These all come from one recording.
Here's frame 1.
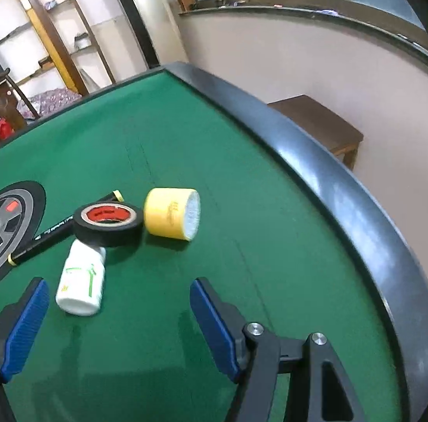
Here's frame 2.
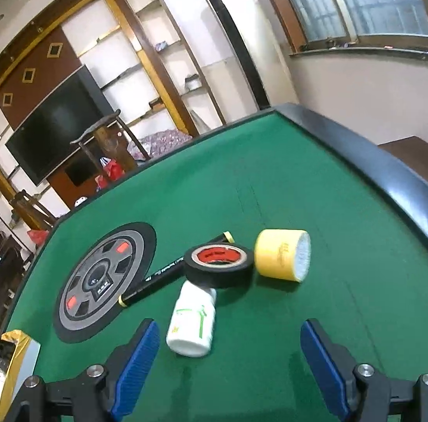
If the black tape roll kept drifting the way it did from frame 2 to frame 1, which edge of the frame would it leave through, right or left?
left
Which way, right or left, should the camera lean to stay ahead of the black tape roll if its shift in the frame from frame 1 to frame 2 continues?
right
